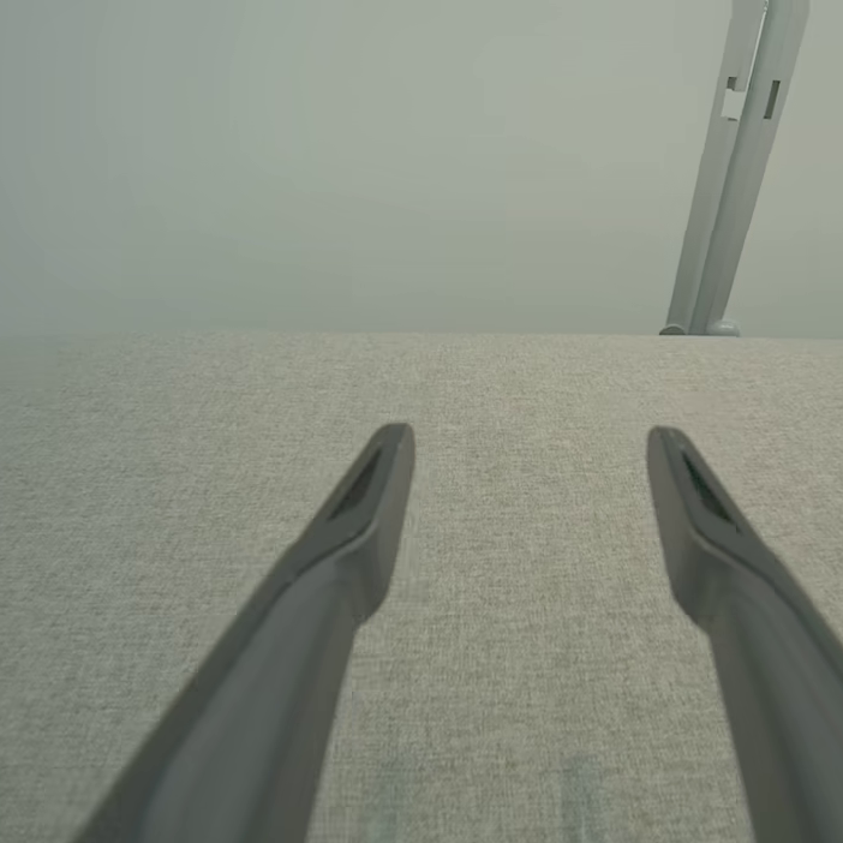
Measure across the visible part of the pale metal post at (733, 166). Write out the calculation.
True size: about 7.2 cm
Endpoints: (700, 159), (764, 173)
Size in the image = sqrt((764 - 700)^2 + (173 - 159)^2) = 66 px
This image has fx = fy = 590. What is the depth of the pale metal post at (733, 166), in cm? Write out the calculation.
Depth = focal length * true size / size in the image = 590 * 7.2 / 66 = 64.4 cm
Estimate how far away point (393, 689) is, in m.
0.169
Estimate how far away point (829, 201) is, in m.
0.633
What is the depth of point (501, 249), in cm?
63.9
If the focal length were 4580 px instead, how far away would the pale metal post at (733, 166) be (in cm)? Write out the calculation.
Depth = focal length * true size / size in the image = 4580 * 7.2 / 66 = 499.6 cm
